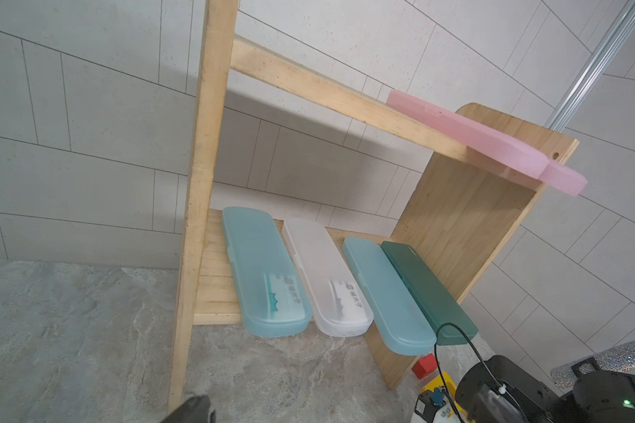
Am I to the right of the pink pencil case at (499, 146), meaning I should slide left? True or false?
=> false
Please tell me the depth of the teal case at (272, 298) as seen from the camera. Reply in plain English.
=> Maybe 29.1 centimeters.
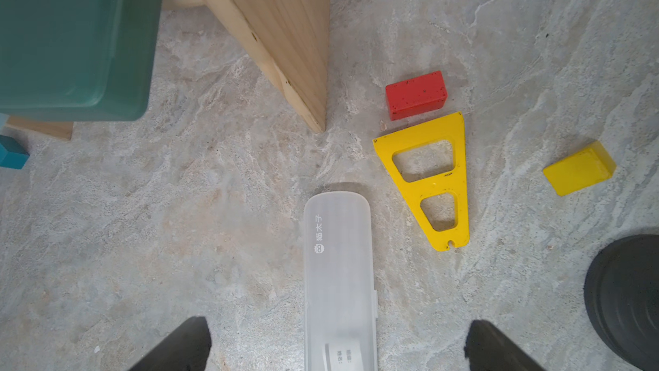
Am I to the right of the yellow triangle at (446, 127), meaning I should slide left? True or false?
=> false
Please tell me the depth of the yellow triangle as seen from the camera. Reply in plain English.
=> Maybe 29.0 centimeters.
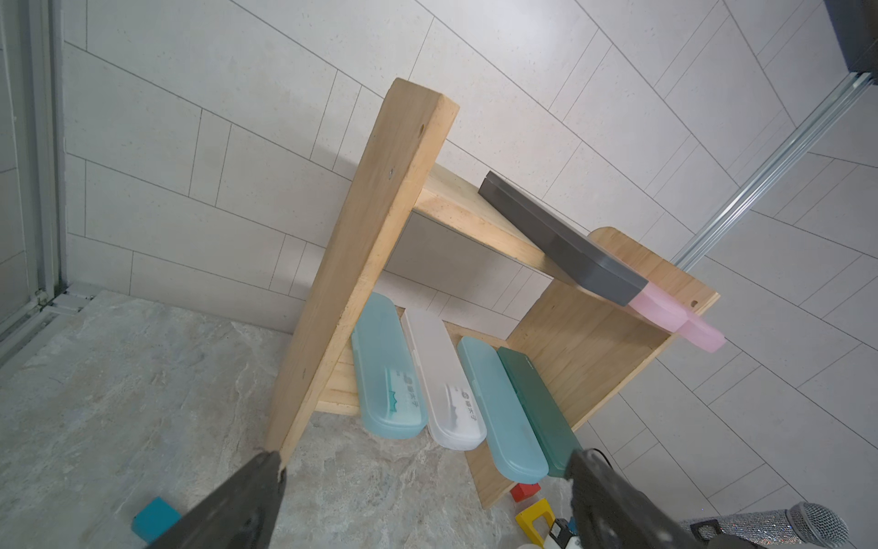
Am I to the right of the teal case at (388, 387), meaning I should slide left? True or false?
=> true
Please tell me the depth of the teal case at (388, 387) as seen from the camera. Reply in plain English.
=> Maybe 33.0 centimeters.
